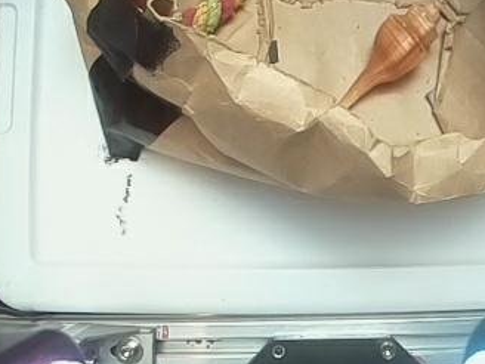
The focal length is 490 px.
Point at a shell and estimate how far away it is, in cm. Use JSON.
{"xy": [395, 48], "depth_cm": 27.8}
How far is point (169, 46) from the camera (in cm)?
19.3
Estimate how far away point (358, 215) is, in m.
0.286
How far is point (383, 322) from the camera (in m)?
0.282
